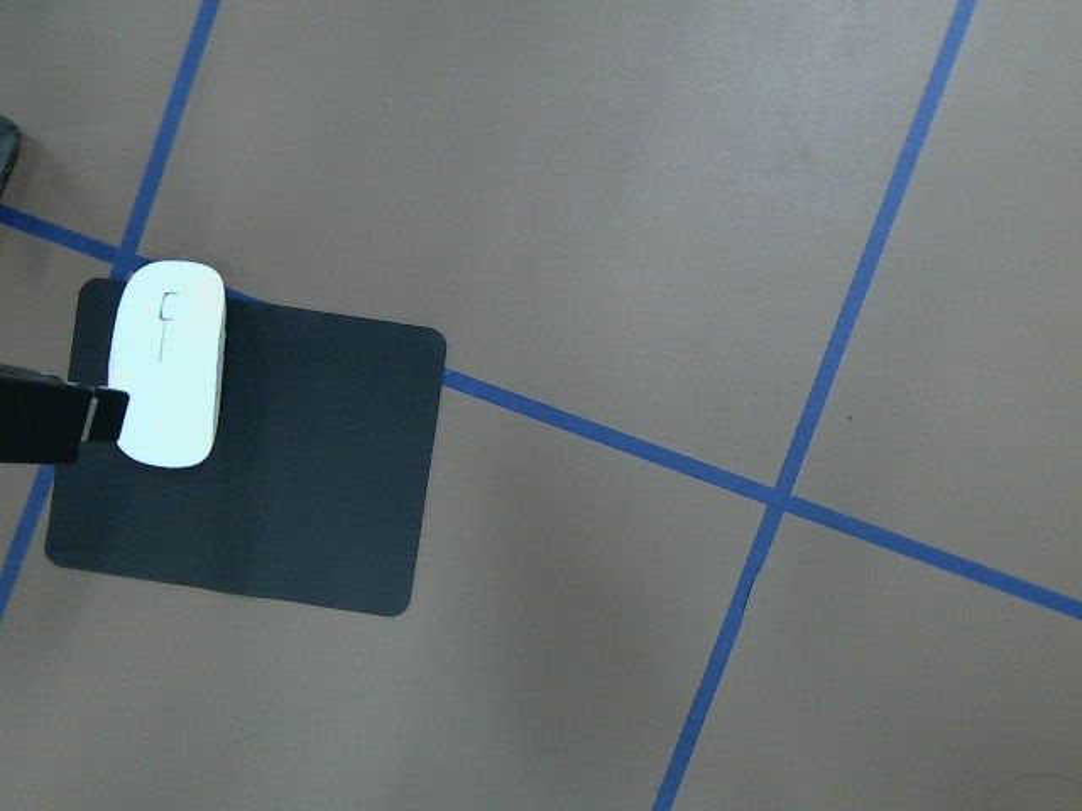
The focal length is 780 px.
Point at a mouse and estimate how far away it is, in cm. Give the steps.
Position in the image: (166, 347)
Endpoints: (157, 465), (173, 261)
Apparent size = sqrt((173 - 157)**2 + (465 - 261)**2) = 205 px
Physical size ~ 11.1 cm
Distance from the camera = focal length * physical size / apparent size = 780 * 11.1 / 205 = 42.2 cm
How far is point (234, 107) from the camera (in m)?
0.437
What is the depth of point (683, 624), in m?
0.445
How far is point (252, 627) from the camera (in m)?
0.443
